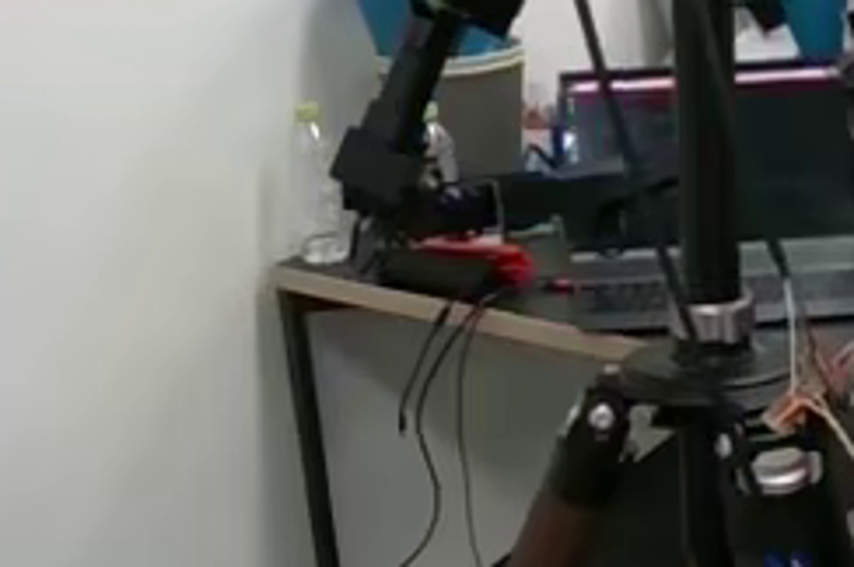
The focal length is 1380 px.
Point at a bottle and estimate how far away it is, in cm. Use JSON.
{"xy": [330, 243], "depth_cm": 180.7}
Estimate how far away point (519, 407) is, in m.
2.271
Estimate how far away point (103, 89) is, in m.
1.537
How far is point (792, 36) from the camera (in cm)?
234.5
